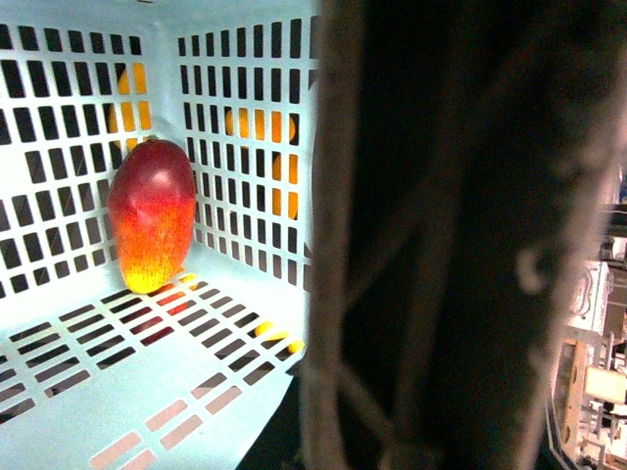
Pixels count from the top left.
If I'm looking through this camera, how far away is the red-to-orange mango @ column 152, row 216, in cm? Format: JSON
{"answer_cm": 27.3}
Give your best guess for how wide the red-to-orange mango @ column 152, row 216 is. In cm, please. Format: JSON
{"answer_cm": 5.9}
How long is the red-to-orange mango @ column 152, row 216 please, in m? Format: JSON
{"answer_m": 0.115}
